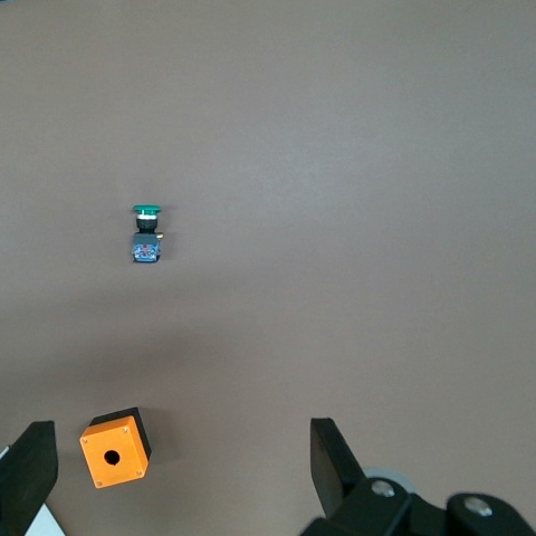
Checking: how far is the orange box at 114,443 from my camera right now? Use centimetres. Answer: 59.2 cm
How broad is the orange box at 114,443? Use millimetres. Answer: 87 mm
